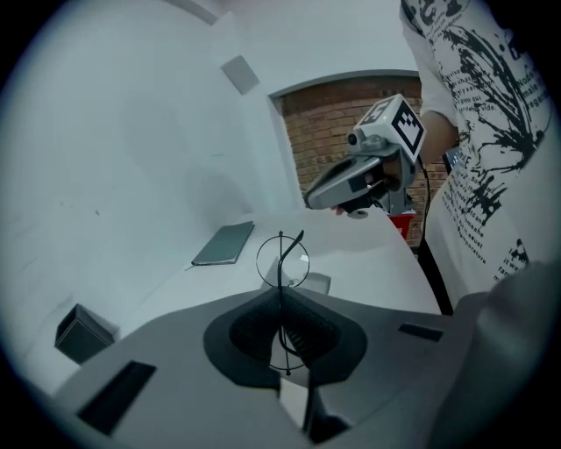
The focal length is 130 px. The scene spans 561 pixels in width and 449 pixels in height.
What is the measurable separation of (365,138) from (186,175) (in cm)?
52.9

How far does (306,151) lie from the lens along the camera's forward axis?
3.059 feet

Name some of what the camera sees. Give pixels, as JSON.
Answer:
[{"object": "wire glasses", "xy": [283, 260]}]

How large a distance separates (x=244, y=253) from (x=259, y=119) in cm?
83.0

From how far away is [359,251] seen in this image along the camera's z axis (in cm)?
26.8

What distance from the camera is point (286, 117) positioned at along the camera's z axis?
83.9 centimetres

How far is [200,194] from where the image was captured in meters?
0.464

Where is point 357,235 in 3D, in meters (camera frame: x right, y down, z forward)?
(0.203, 0.035, 0.319)

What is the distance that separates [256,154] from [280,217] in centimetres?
54.8

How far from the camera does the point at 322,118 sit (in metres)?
0.782

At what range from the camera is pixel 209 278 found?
0.998ft

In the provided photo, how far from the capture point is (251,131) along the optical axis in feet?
2.523

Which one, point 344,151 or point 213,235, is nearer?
point 213,235

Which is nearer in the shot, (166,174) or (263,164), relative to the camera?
(166,174)

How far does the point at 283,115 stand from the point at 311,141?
0.969ft

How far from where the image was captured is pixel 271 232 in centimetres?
44.6

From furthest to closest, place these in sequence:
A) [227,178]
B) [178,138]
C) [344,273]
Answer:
[227,178], [178,138], [344,273]

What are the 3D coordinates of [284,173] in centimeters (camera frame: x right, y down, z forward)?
(2.9, -33.2, 86.0)
